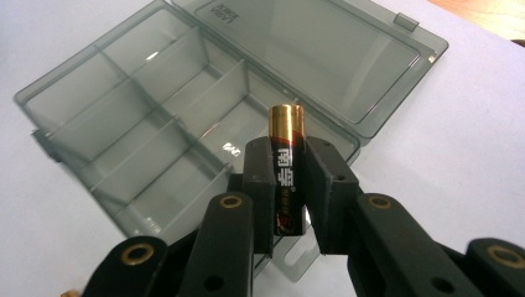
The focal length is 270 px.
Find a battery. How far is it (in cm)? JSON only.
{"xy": [285, 114], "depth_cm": 10.8}
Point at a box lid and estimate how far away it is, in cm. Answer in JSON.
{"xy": [352, 53], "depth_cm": 23.3}
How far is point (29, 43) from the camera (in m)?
0.257
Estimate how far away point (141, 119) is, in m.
0.217
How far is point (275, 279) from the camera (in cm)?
17.0
